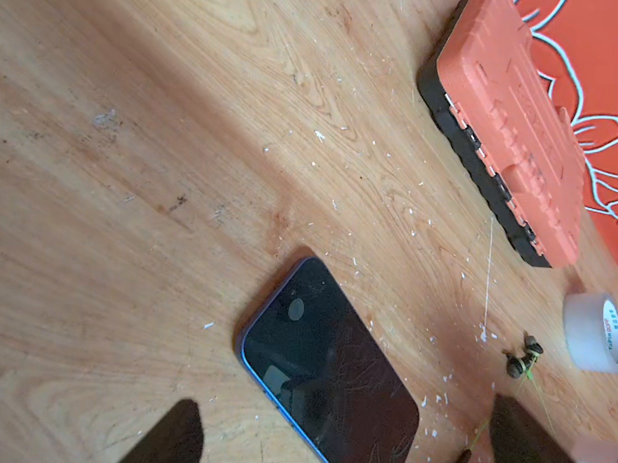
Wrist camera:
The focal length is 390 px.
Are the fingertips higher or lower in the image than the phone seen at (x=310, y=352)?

Lower.

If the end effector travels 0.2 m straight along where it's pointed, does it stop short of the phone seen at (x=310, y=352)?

No.

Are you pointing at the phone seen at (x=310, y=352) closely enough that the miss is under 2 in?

No.

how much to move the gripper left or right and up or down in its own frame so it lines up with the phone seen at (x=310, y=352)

0.018 m to the left, then 0.086 m down.

